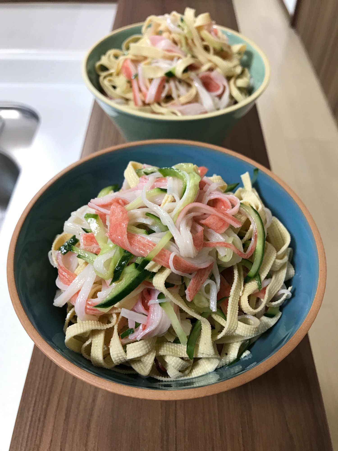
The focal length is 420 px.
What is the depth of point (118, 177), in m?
0.28
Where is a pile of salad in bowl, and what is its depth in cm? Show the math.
Pixel: (171, 273)
Edges: (54, 300), (288, 244)
Span in pixels = √((288 − 54)² + (300 − 244)²) = 241 px
Actual span ≈ 12.6 cm
Distance = focal length × actual span ÷ span in pixels = 420 × 12.6 ÷ 241 = 22.0 cm
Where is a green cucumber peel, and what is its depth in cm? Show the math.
Pixel: (258, 244)
Edges: (252, 207), (257, 285)
Span in pixels = √((257 − 252)² + (285 − 207)²) = 78 px
Actual span ≈ 4.2 cm
Distance = focal length × actual span ÷ span in pixels = 420 × 4.2 ÷ 78 = 22.6 cm
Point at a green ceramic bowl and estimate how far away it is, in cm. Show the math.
Pixel: (183, 123)
Edges: (92, 93), (255, 99)
Span in pixels = √((255 − 92)² + (99 − 93)²) = 163 px
Actual span ≈ 11.2 cm
Distance = focal length × actual span ÷ span in pixels = 420 × 11.2 ÷ 163 = 28.9 cm
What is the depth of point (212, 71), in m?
0.33
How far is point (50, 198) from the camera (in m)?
0.24
